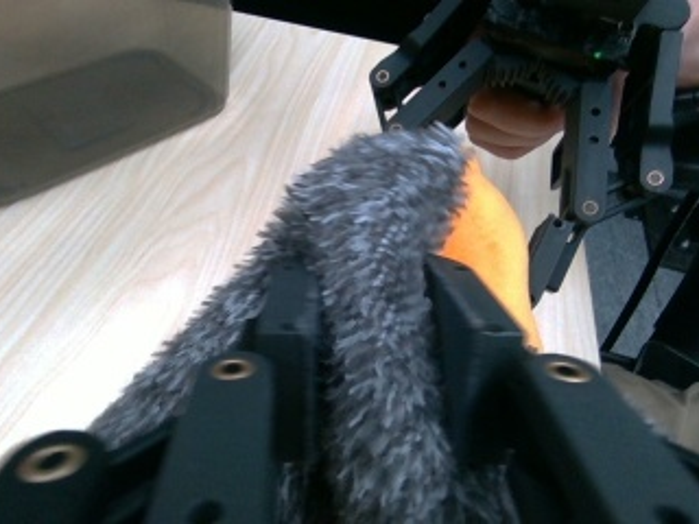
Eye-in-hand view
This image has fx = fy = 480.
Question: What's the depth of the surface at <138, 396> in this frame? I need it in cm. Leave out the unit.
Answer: 9.2

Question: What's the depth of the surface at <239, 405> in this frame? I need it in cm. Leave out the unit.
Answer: 6.2

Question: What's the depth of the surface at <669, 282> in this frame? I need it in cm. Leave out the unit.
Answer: 120.5

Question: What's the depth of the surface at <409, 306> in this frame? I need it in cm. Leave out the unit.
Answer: 9.0

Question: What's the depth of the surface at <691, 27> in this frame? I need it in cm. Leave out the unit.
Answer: 25.4

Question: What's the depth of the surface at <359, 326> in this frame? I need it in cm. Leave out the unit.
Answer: 8.5

